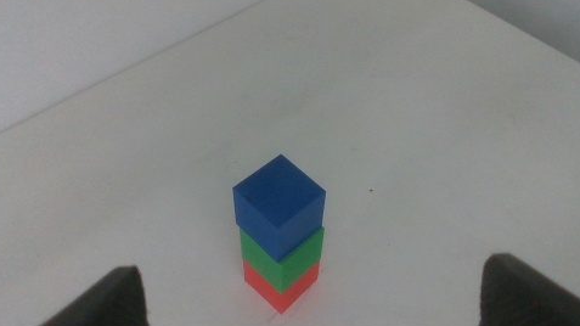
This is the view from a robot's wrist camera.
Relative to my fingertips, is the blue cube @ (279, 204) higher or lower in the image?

higher

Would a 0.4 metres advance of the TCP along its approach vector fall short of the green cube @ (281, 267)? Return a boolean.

false

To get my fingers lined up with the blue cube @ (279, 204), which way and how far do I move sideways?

left: 0.018 metres

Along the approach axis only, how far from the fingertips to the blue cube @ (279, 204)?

0.255 metres

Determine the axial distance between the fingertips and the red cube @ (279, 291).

0.301 metres

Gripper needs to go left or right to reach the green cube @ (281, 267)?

left

